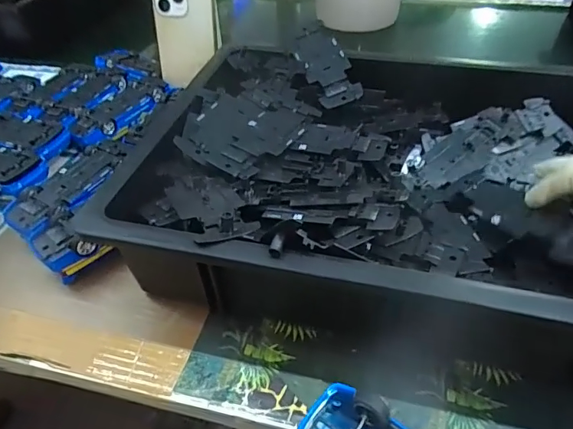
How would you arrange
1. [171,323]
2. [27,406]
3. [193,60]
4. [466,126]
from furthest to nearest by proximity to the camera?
1. [27,406]
2. [193,60]
3. [466,126]
4. [171,323]

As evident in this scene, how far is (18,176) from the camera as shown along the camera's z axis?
0.439m

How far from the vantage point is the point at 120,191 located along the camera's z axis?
0.337 metres

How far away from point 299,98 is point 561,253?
26.8 cm

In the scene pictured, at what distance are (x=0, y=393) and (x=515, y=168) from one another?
3.694 ft

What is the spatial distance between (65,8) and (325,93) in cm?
63.5

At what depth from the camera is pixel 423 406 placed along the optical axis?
305 mm

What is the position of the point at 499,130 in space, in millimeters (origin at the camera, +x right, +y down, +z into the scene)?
(207, -81, 435)

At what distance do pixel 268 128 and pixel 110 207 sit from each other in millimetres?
153

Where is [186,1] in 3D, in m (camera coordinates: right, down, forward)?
(-0.117, -0.249, 0.524)

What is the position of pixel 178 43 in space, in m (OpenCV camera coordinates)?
(-0.131, -0.209, 0.547)

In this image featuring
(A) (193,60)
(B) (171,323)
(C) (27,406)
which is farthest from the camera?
(C) (27,406)

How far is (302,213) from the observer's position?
0.322 m

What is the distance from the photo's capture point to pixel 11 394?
40.24 inches

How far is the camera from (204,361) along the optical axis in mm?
332

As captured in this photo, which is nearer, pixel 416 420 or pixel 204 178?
pixel 416 420

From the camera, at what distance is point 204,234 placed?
0.295 metres

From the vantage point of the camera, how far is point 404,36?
977mm

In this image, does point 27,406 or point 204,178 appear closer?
point 204,178

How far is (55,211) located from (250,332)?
0.685ft

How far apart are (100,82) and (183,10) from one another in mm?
146

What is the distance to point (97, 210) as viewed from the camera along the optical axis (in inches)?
12.42

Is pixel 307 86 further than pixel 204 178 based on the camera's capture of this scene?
Yes
